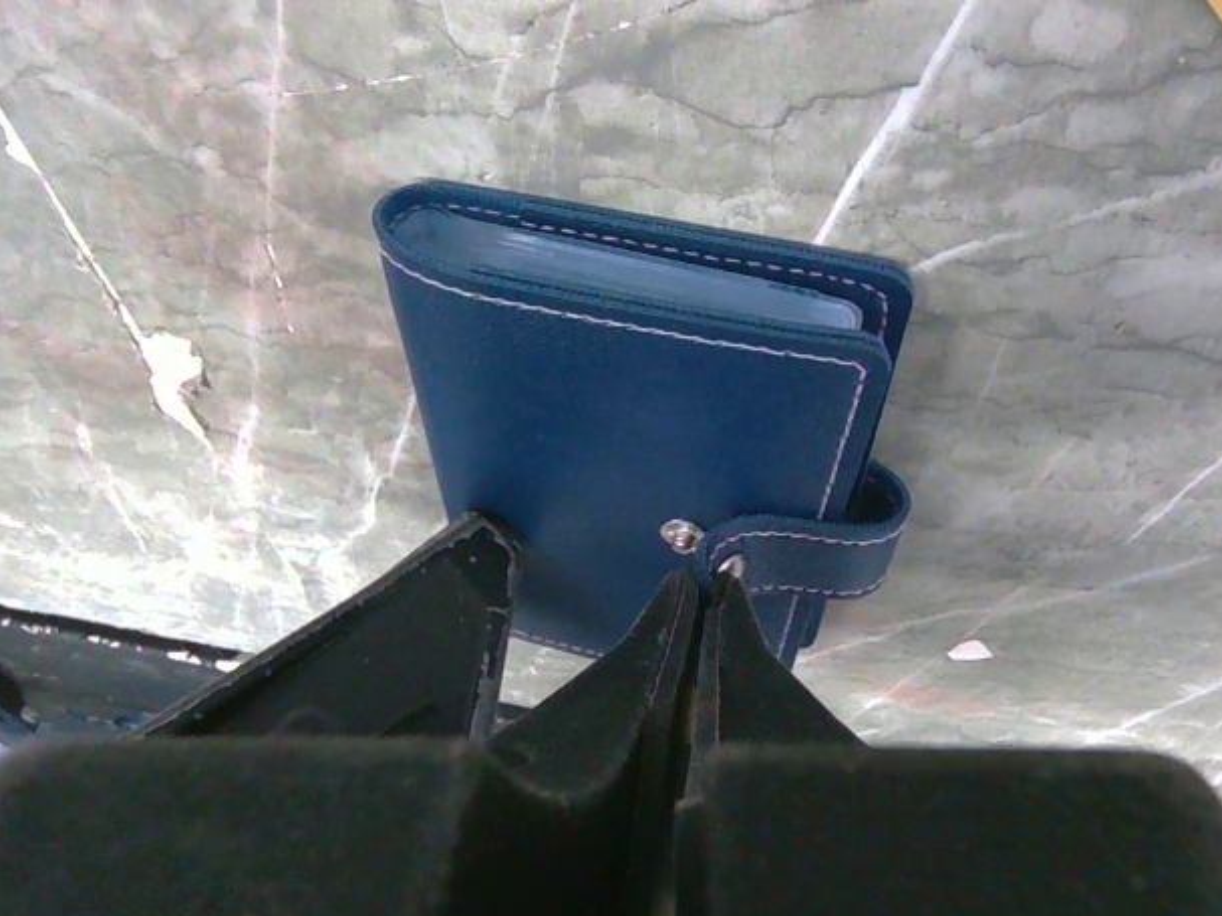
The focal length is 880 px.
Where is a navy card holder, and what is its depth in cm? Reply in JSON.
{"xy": [655, 353], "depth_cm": 12.2}
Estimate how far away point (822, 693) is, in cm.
22.4
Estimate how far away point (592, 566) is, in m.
0.166
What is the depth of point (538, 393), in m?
0.132
